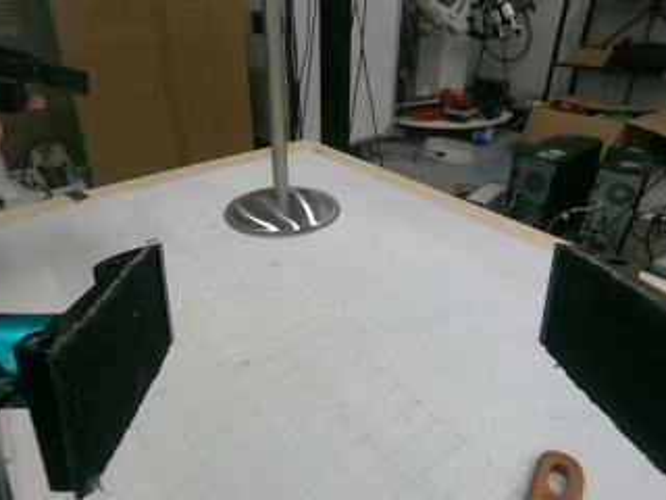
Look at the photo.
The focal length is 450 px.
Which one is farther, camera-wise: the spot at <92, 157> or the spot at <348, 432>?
The spot at <92, 157> is the farther one.
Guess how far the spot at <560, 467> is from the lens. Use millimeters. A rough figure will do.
Approximately 269 mm.
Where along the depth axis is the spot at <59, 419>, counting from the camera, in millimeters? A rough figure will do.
It's about 56 mm away.
